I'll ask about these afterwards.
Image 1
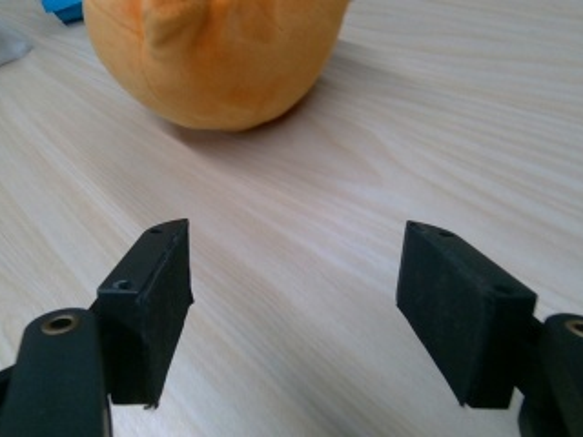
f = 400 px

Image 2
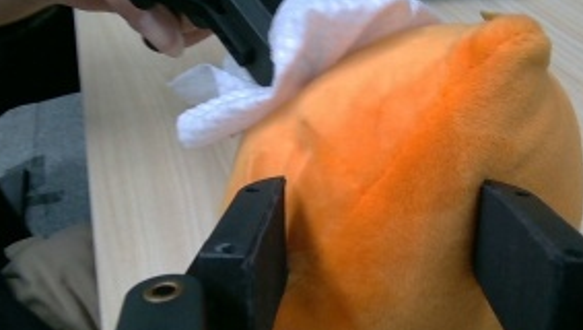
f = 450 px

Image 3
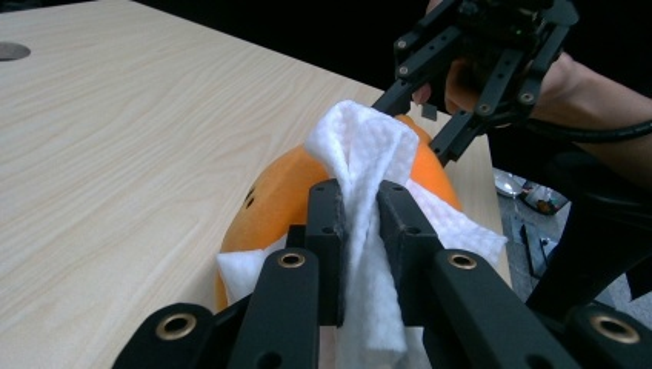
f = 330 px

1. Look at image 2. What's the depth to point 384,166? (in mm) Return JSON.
{"result_mm": 114}
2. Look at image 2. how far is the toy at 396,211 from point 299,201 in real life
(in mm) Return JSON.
{"result_mm": 23}
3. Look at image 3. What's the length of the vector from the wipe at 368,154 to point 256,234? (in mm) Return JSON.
{"result_mm": 47}
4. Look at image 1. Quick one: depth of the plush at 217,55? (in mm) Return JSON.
{"result_mm": 168}
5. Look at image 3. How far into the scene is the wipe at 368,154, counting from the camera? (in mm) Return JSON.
{"result_mm": 104}
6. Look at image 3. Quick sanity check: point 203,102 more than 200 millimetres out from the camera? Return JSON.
{"result": true}
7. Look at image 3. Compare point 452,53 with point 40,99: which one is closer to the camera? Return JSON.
{"result": "point 452,53"}
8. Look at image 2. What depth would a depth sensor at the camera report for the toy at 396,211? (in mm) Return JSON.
{"result_mm": 103}
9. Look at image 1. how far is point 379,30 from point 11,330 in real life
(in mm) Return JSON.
{"result_mm": 285}
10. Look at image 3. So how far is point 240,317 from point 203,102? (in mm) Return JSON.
{"result_mm": 320}
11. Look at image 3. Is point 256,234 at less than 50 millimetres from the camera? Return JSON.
{"result": false}
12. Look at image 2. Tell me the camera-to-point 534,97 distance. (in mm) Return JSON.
{"result_mm": 95}
